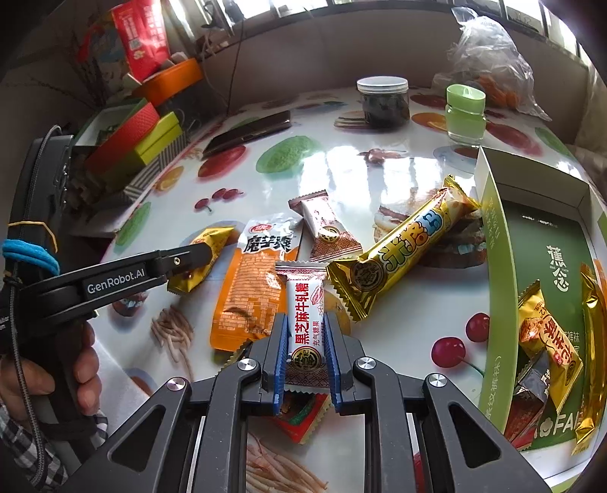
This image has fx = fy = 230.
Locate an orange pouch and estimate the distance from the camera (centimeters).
250,295, 15 cm
